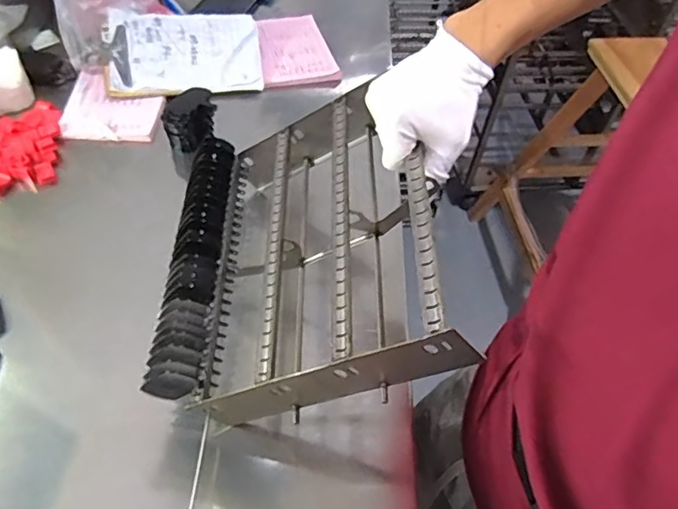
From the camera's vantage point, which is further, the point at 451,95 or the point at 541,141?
the point at 541,141

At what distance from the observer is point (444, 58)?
46.6 centimetres

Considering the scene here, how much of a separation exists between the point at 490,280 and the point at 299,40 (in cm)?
103.1

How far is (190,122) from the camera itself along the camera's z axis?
68.1cm

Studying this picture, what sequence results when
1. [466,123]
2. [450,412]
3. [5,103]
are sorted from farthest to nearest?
[5,103]
[450,412]
[466,123]

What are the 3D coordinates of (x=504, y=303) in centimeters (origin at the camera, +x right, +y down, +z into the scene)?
(49.3, 14.5, 162.5)

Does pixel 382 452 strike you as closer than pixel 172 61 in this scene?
Yes

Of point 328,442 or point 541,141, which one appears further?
point 541,141

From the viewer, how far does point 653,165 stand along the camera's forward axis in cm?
29.1

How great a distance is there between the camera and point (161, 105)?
0.764m

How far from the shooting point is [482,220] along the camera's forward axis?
181.6 centimetres

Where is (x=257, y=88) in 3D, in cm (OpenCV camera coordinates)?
(-11.9, -24.1, 80.6)

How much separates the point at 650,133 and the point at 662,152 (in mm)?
23

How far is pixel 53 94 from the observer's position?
2.601ft

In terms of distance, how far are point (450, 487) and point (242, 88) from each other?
59.5cm

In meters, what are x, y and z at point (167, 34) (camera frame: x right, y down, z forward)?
(-0.254, -0.326, 0.825)

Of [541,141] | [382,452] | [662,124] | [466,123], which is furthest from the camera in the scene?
[541,141]

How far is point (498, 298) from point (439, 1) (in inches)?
38.04

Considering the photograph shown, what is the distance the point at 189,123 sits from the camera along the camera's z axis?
681mm

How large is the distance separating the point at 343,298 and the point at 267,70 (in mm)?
508

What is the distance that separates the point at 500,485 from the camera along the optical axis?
507 millimetres

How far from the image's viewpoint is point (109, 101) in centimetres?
76.8

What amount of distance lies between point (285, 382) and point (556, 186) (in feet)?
5.138
